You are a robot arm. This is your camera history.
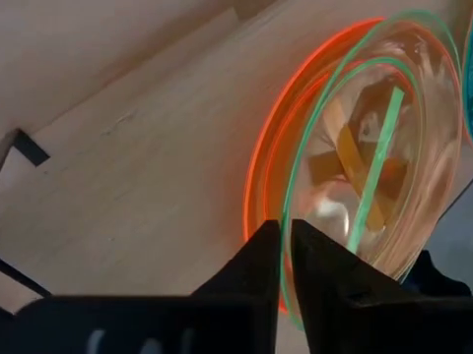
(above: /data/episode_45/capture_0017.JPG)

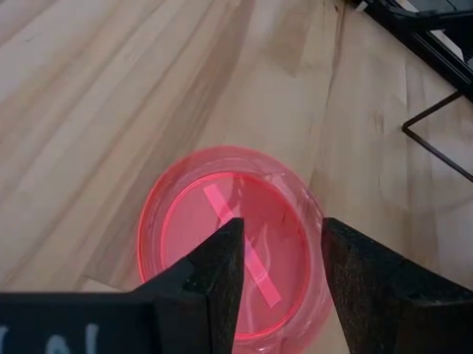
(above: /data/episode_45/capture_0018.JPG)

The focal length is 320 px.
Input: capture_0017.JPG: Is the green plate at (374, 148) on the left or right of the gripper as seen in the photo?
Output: The green plate at (374, 148) lies to the gripper's right.
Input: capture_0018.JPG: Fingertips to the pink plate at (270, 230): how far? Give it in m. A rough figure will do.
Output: Distance from the claw tips to the pink plate at (270, 230) is estimated at 0.14 metres.
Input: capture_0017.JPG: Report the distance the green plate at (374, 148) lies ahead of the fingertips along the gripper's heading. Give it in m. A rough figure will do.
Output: The approach-axis offset between the TCP and the green plate at (374, 148) is 0.07 metres.
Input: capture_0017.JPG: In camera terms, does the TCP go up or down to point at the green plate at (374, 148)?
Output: For pointing at the green plate at (374, 148), the required shift in the wrist image is up.
